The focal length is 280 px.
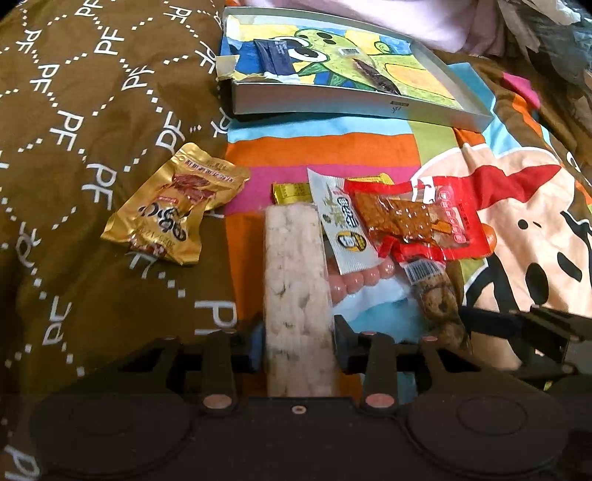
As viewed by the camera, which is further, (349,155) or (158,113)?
(349,155)

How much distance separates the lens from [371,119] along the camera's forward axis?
267mm

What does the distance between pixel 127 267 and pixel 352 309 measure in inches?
5.69

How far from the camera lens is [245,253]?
0.614ft

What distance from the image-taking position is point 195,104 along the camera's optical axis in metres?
0.200

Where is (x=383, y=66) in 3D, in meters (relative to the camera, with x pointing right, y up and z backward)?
(0.127, 0.284, -0.332)

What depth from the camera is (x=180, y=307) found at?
0.145m

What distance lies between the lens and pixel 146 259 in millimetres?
146

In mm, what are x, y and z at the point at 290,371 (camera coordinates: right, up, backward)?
(-4, -53, -120)

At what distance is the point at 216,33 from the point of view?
0.218m

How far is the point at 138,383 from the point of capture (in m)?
0.061

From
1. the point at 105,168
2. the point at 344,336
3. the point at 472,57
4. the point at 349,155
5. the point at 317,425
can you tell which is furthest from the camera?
the point at 472,57

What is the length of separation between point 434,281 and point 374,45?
0.423m

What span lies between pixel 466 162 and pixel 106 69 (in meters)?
0.409

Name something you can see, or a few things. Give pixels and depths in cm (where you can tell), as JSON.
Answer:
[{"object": "pale rice cracker bar", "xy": [293, 292], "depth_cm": 14.0}, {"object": "thin dark strip", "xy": [376, 74], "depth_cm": 29.1}, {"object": "white sachet", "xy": [342, 229], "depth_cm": 18.9}, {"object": "brown quilt", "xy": [74, 110]}, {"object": "shallow grey tray", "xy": [333, 105], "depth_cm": 23.9}, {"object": "crinkled gold packet", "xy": [170, 207], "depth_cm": 15.6}]

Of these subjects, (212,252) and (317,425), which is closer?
(317,425)

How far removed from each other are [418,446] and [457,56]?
643 millimetres

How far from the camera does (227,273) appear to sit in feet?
0.563
